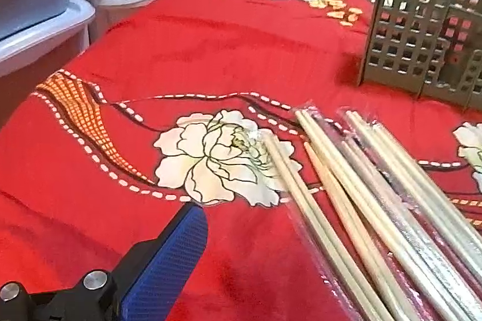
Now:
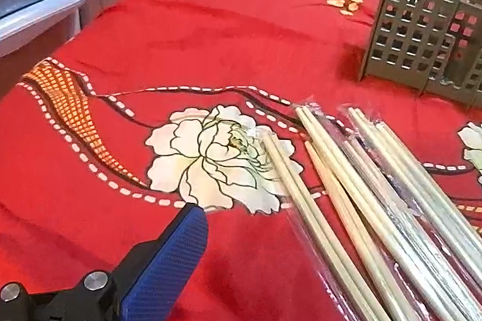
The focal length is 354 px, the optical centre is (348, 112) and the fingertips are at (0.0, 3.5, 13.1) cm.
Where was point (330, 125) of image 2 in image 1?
[328, 127]
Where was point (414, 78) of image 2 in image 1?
[411, 82]
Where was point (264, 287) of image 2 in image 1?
[262, 278]
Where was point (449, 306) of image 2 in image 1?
[441, 293]
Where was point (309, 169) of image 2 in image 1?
[307, 167]
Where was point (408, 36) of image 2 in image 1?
[402, 42]
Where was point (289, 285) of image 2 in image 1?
[286, 275]
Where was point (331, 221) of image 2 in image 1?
[327, 214]
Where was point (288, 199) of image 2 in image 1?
[287, 194]
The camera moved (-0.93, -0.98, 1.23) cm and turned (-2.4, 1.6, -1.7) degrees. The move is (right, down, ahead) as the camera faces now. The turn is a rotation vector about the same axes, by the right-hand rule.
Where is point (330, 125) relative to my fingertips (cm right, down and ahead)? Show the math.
Match in image 1: (328, 127)
Lens distortion: small
Without the rotation = (328, 127) rotated by (2.4, -1.6, 1.7) degrees = (318, 111)
Disparity in y = 111 - 125 = -14 px
Pixels from centre = 111 - 112 = -1 px
Depth = (focal length · move down - pixels from centre · move ahead) / disparity = (354 · (-0.98) - (-1) · 1.23) / (-14) = (-346.92 - (-1.23)) / (-14) = -345.69 / (-14) = 24.7 cm
Right of the camera = (x - centre x) · depth / focal length = (330 - 348) · 24.7 / 354 = -1.3 cm
Down from the camera = (y - centre y) · depth / focal length = (125 - 112) · 24.7 / 354 = 0.9 cm
From the fingertips = (right, down, depth) - fingertips = (-1.3, 0.9, 24.7) - (0.0, 3.5, 13.1) = (-1.3, -2.6, 11.6) cm
Between the fingers? no
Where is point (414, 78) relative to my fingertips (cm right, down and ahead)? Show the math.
Match in image 1: (411, 82)
Lens distortion: small
Without the rotation = (411, 82) rotated by (2.4, -1.6, 1.7) degrees = (402, 69)
Disparity in x = 402 - 414 = -12 px
Pixels from centre = 402 - 348 = 54 px
Depth = (focal length · move right - pixels from centre · move ahead) / disparity = (354 · (-0.93) - 54 · 1.23) / (-12) = (-329.22 - 66.42) / (-12) = -395.64 / (-12) = 33.0 cm
Right of the camera ≈ 6.3 cm
Down from the camera ≈ -3.3 cm
From the fingertips = (right, down, depth) - fingertips = (6.3, -3.3, 33.0) - (0.0, 3.5, 13.1) = (6.3, -6.8, 19.9) cm
Between the fingers? no
